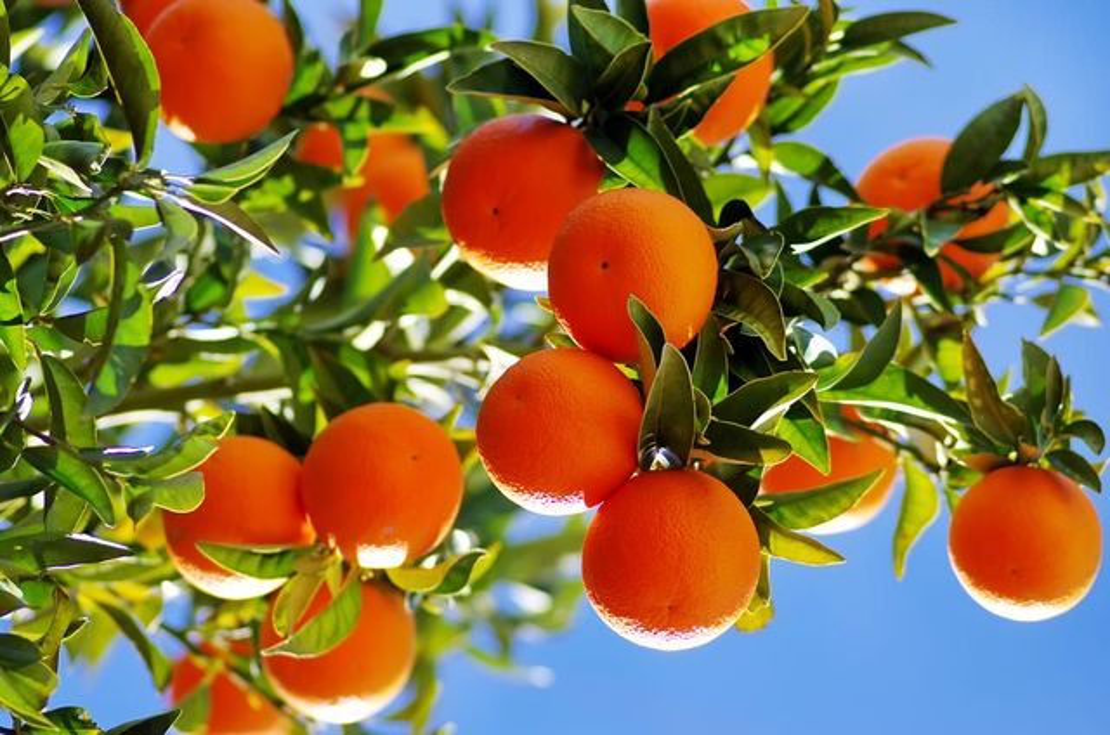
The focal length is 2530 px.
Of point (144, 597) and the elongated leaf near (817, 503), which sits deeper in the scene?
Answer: Point (144, 597)
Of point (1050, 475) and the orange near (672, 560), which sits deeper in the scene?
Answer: Point (1050, 475)
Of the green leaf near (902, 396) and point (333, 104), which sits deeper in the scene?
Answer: Point (333, 104)
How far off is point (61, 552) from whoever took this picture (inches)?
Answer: Approx. 42.7 inches
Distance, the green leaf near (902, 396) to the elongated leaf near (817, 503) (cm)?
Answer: Approx. 7.1 centimetres
